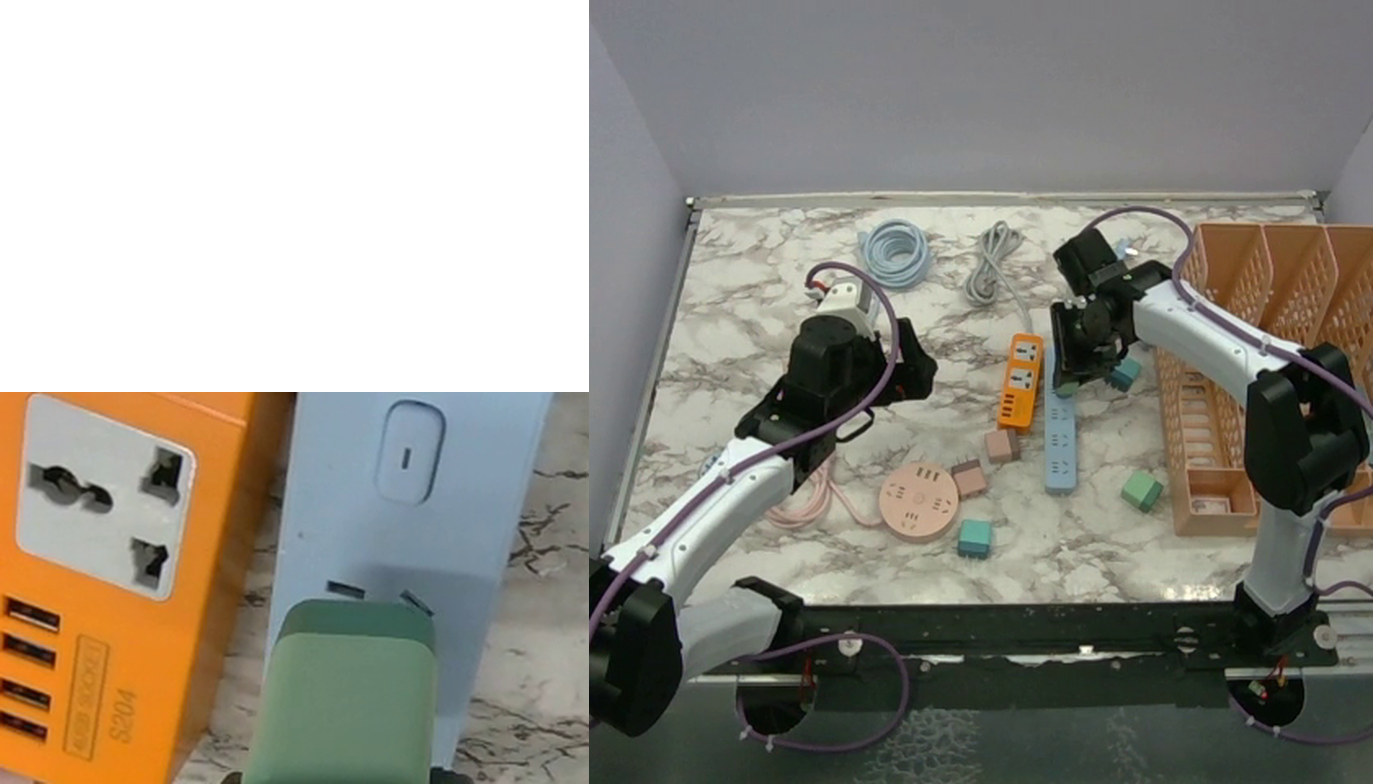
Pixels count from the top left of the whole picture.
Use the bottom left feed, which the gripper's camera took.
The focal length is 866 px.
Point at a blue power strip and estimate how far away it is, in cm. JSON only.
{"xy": [417, 460], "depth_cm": 15.5}
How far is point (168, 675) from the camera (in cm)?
18.5
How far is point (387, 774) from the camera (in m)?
0.115
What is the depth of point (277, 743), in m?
0.120
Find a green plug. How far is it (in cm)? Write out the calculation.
Pixel: (341, 776)
Edges: (244, 771), (429, 783)
Span in pixels = √((429 − 244)² + (783 − 771)²) = 185 px
Physical span ≈ 2.5 cm
Distance = focal length × physical span ÷ span in pixels = 866 × 2.5 ÷ 185 = 11.7 cm
